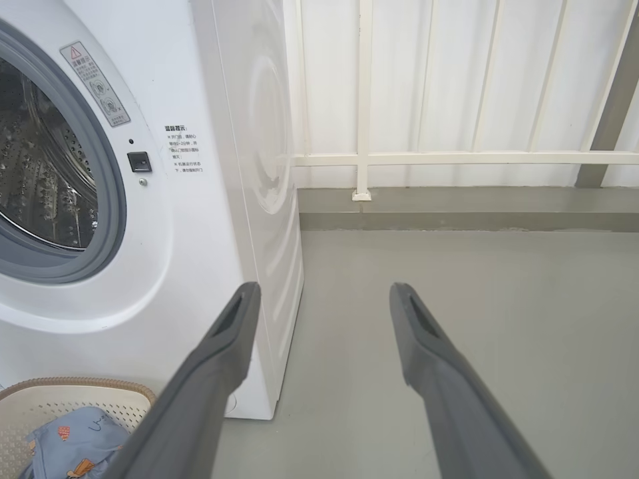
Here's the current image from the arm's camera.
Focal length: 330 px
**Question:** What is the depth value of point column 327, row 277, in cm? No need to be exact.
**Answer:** The camera is 89 centimetres from point column 327, row 277.

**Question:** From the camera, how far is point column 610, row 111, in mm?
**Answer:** 1066 millimetres.

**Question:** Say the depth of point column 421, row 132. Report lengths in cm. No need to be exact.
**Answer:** Looks like 110 centimetres.

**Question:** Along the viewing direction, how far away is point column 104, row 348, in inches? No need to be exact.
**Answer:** The depth is 18 inches.

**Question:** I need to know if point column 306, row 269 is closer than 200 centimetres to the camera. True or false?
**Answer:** true

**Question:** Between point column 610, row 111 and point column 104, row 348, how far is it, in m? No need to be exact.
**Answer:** Roughly 1.53 metres.

